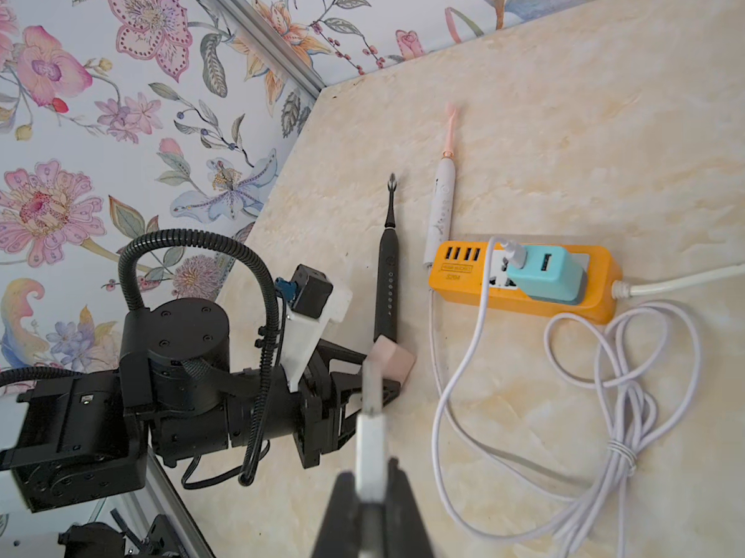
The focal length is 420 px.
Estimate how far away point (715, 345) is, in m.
0.272
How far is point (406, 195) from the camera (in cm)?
54.0
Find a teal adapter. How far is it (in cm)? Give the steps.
Location: (551, 278)
Endpoints: (508, 267), (585, 278)
Apparent size = √((585 - 508)² + (278 - 267)²) = 78 px
Physical size ≈ 5.4 cm
Depth = focal length × physical size / apparent size = 420 × 5.4 / 78 = 29.1 cm
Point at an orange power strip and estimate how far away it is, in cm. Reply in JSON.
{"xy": [455, 278], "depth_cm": 39.2}
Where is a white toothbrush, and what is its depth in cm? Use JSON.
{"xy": [442, 187], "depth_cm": 47.0}
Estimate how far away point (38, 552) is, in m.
0.388
